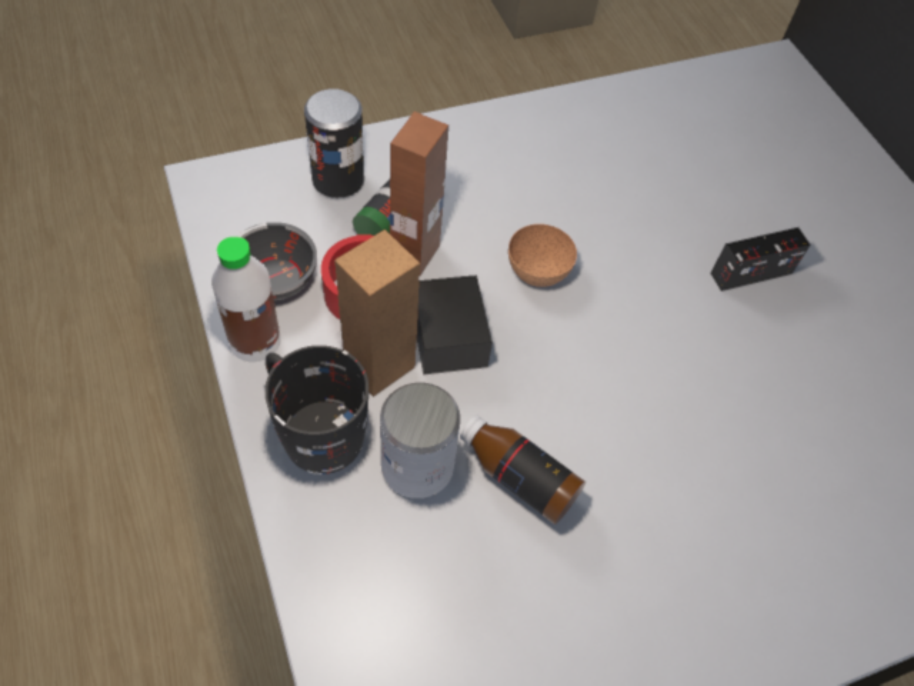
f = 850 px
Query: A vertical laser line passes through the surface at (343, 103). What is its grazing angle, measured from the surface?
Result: 90°
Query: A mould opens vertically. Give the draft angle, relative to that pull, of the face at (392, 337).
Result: 0°
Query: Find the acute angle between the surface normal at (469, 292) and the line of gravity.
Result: 0°
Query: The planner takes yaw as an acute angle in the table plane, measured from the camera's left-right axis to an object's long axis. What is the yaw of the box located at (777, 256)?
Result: 18°
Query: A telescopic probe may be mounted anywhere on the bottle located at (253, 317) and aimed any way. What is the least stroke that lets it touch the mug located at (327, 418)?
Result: 4cm
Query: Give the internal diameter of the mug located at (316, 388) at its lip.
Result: 9cm
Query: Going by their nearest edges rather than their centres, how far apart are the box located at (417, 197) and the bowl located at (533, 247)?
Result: 8cm
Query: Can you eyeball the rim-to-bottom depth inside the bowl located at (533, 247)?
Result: 4cm
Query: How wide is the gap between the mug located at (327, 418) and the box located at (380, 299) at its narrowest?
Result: 2cm
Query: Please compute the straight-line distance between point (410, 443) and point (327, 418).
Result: 16cm
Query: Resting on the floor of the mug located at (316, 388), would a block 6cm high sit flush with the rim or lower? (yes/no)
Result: yes
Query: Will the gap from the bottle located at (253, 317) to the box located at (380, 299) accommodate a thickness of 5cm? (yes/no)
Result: yes
